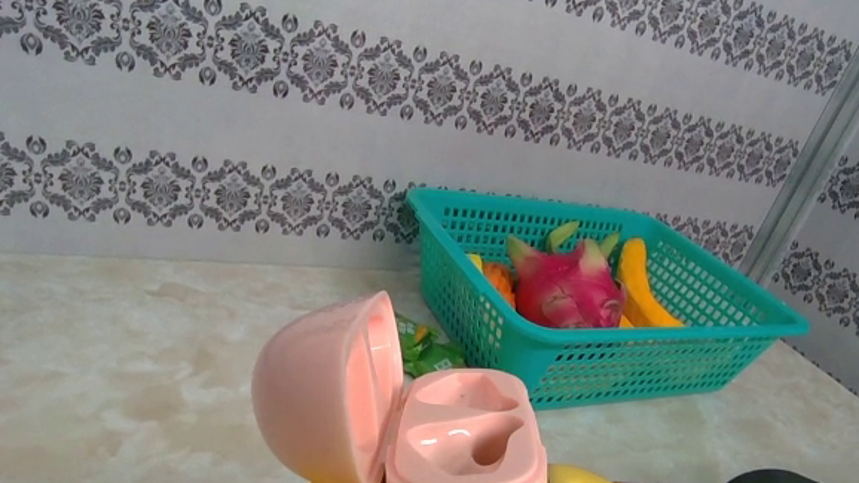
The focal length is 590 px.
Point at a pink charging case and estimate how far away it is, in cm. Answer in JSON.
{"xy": [454, 442], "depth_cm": 7.9}
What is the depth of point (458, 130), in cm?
60.1
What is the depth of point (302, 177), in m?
0.561
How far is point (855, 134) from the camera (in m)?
0.790
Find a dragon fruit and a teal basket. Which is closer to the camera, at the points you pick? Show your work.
Dragon fruit: at (566, 290), depth ≈ 52.6 cm
Teal basket: at (569, 367), depth ≈ 46.0 cm
Depths: 46.0 < 52.6
Closer to the camera: teal basket
